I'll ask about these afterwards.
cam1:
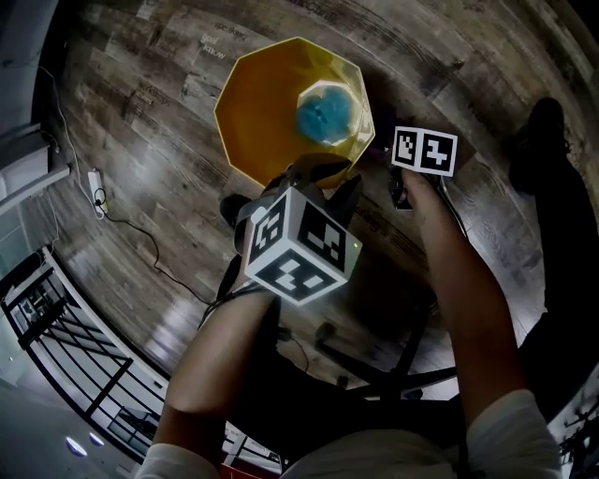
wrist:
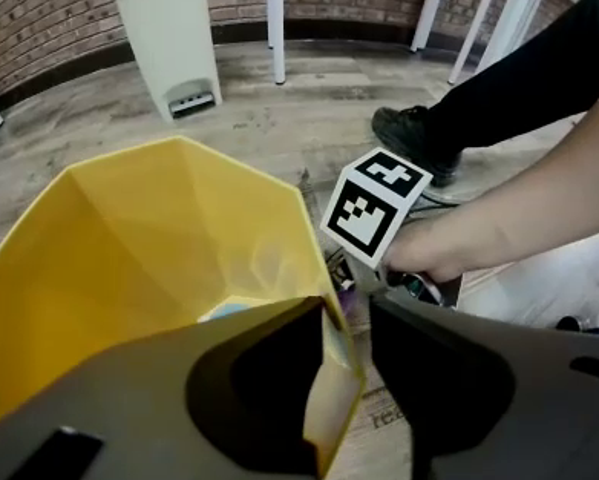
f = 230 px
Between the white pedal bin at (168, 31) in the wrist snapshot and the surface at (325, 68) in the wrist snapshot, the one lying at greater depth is the surface at (325, 68) in the wrist snapshot.
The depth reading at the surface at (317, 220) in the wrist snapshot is 43.9cm.
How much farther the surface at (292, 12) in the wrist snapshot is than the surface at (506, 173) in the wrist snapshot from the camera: 25.9cm.
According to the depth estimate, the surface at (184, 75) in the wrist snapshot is 46.6cm from the camera.
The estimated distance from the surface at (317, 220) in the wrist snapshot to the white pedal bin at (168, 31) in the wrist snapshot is 52.2cm.
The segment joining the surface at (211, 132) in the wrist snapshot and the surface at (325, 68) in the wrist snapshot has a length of 50.3cm.
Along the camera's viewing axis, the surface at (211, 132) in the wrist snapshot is 54.8cm out.
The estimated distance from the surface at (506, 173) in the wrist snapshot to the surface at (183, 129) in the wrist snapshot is 91.5cm.
